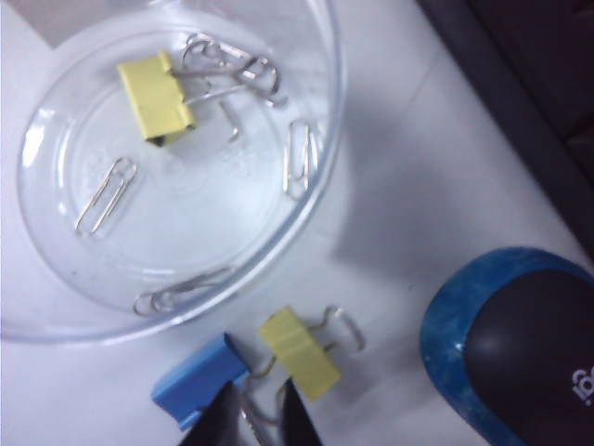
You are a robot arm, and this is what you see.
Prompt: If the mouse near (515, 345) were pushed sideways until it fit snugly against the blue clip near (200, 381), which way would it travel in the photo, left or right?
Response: left

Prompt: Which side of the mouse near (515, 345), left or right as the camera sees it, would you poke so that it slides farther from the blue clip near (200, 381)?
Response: left

